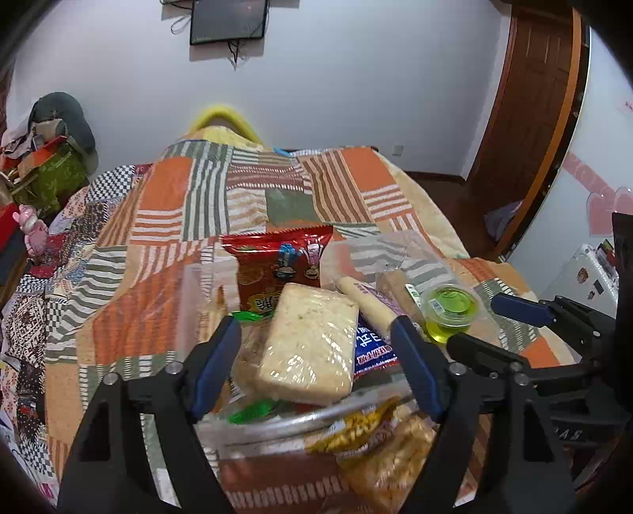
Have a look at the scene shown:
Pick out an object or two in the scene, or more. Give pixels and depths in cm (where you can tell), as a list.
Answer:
- wooden door (529,99)
- blue packet (369,346): 18.0 cm
- pale wrapped rice cake block (308,343): 14.2 cm
- green jelly cup (448,312): 17.8 cm
- red packet (277,262): 19.9 cm
- quilt (165,222): 44.5 cm

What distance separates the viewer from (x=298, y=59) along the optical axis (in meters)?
1.037

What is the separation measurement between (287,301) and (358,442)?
10.8 cm

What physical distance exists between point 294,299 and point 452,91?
6.737ft

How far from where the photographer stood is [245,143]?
2.271ft

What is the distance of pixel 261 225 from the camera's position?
443 mm

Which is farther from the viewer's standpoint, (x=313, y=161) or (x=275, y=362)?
(x=313, y=161)

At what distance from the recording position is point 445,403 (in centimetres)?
6.1

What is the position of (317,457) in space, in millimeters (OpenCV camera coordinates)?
(0, 162, 146)

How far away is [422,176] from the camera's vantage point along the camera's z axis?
1911mm

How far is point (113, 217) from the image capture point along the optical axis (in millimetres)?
421

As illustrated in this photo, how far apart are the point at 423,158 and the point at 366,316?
78.33 inches

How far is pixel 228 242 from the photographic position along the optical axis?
185mm

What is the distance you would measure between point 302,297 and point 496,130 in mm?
2276

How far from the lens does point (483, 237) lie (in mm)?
1470

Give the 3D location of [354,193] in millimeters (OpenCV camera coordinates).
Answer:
(91, -152, 574)

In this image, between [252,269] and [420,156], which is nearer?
[252,269]

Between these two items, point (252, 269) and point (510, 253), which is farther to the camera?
point (510, 253)
